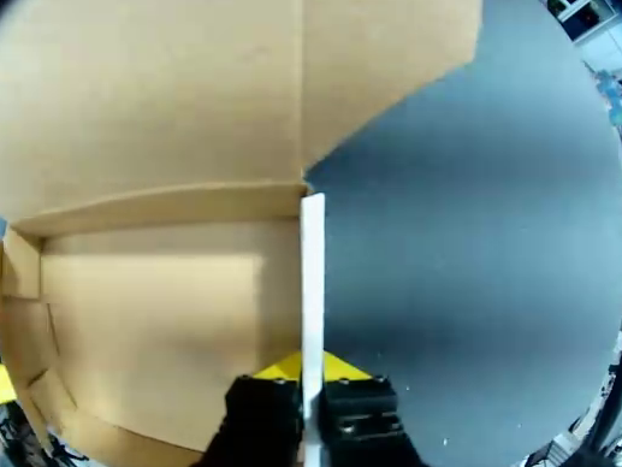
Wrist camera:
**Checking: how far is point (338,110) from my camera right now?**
Roughly 4.4 in from the viewpoint.

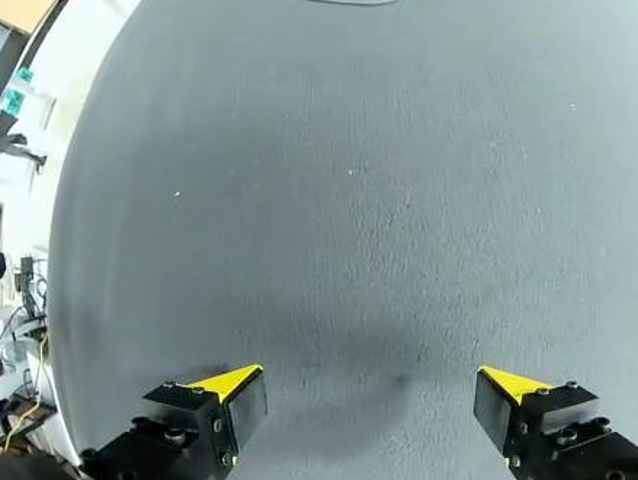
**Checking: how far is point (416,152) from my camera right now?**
Roughly 4.9 in from the viewpoint.

